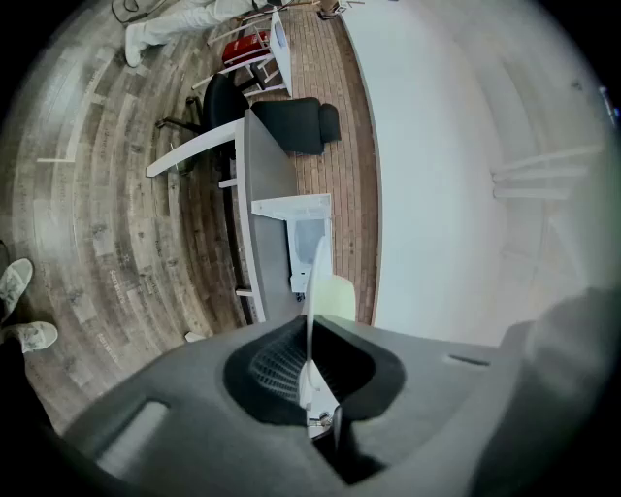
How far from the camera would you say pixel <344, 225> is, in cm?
~124.5cm

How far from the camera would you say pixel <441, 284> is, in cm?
~112.3cm

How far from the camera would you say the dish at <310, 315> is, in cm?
~9.8cm

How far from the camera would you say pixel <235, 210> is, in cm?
~128.4cm

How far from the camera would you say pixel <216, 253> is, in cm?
~119.6cm

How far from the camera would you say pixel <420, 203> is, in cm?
~100.5cm

